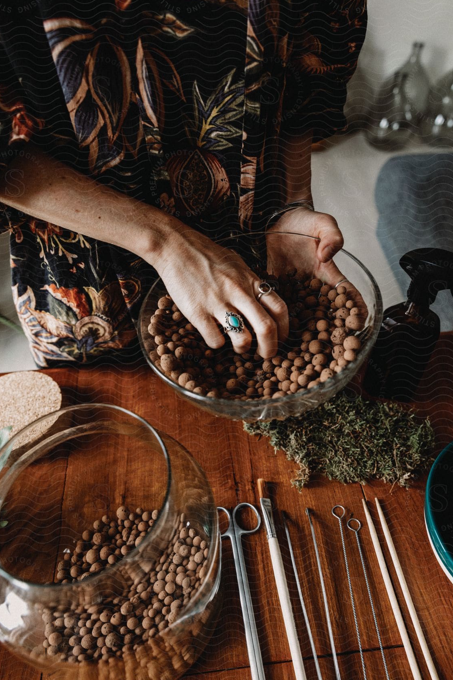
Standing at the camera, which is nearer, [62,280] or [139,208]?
[139,208]

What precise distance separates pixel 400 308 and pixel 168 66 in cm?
32

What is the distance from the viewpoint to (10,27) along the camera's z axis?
0.37 meters

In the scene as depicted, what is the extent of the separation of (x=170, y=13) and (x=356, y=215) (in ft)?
1.72

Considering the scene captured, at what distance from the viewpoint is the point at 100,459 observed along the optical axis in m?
0.45

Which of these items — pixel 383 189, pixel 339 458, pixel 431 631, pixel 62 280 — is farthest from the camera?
pixel 383 189

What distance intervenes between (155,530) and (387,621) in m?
0.22

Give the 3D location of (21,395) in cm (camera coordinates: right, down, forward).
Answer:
(-23, 6, 52)

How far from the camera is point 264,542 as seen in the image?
1.37 feet

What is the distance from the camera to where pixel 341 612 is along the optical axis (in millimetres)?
387

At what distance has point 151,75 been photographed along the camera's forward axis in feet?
1.35

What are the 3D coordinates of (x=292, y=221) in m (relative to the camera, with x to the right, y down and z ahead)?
(0.07, -0.12, 0.47)

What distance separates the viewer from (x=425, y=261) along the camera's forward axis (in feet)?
1.51

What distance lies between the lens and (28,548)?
1.30ft

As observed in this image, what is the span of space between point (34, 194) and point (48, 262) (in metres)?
0.12

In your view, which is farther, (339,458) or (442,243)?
(442,243)

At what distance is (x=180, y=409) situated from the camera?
515 mm

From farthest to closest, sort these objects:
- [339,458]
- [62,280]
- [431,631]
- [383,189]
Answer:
[383,189] → [62,280] → [339,458] → [431,631]

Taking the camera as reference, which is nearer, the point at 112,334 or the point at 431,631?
the point at 431,631

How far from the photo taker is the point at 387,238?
2.77 feet

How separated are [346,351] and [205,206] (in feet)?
0.76

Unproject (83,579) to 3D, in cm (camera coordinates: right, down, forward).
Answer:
(-9, 15, 29)

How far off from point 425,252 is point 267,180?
18cm
